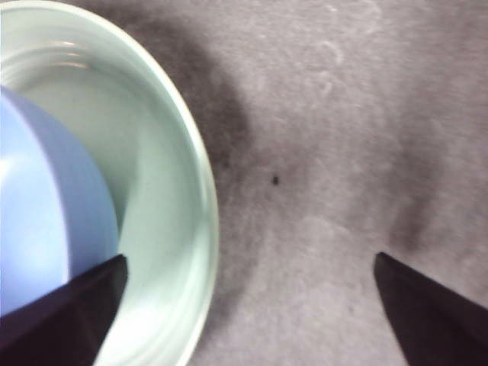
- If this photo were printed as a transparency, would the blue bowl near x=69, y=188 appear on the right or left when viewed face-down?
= right
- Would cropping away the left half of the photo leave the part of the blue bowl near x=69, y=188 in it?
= no
